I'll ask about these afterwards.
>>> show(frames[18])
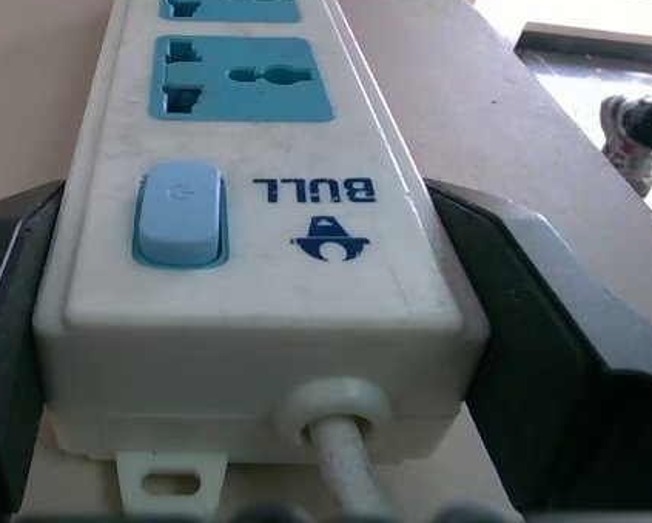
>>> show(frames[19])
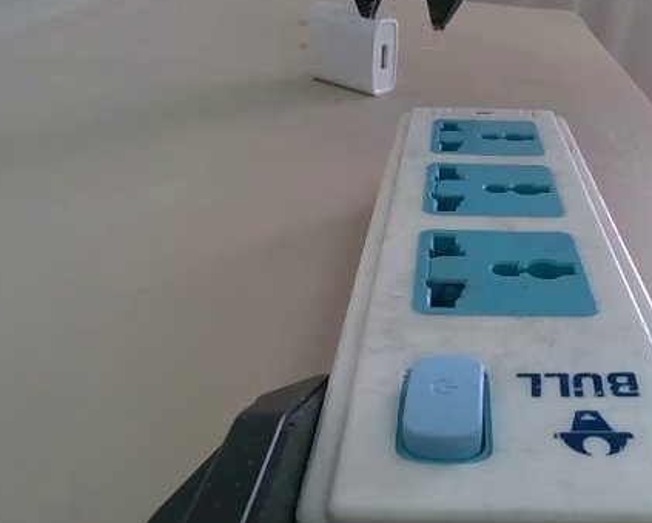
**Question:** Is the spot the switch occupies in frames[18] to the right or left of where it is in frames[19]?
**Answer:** left

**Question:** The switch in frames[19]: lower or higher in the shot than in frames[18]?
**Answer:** lower

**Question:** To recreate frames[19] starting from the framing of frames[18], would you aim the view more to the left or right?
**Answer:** left

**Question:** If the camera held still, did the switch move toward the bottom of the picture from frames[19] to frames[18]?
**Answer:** no

